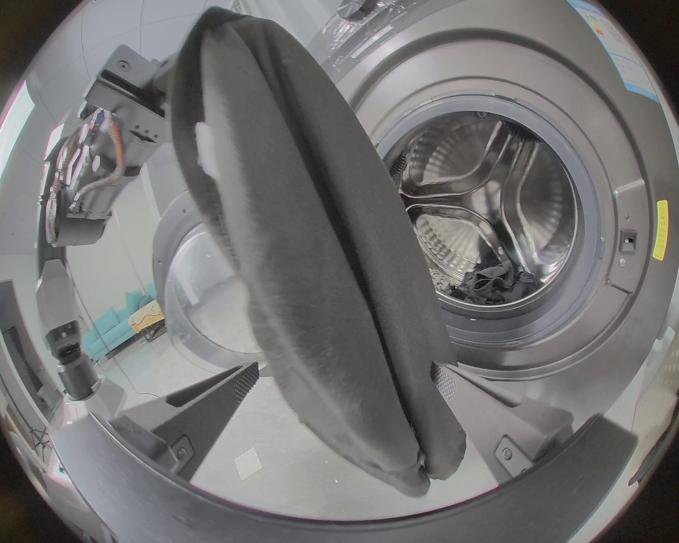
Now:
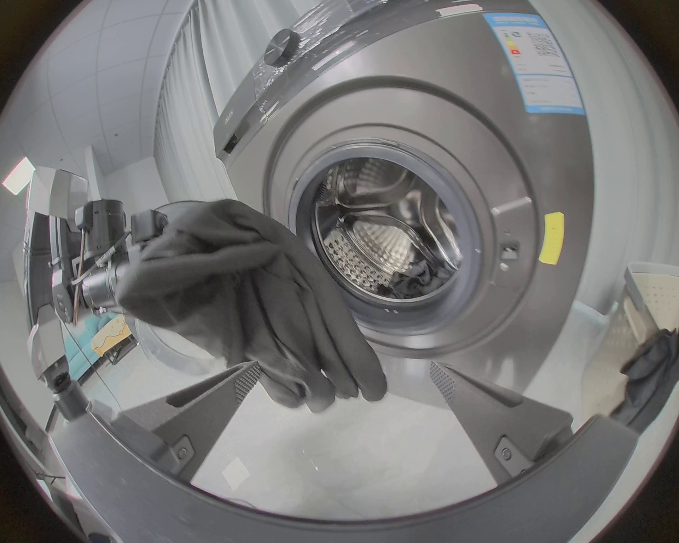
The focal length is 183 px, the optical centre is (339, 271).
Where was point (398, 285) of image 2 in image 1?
[480, 287]
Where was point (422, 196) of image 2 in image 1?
[502, 187]
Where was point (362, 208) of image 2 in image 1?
[430, 198]
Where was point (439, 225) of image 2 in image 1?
[519, 222]
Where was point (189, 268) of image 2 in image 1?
moved
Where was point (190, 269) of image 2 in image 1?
moved
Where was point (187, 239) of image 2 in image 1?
moved
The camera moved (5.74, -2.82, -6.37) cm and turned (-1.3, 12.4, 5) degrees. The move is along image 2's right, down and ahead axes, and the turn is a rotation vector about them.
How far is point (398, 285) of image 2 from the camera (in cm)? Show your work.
Same point in image 1: (480, 287)
Lens distortion: too large to triangulate
Depth by eye ≈ 41.5 cm
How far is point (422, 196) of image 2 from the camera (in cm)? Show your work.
Same point in image 1: (502, 187)
Lens distortion: too large to triangulate
Depth by eye ≈ 43.4 cm
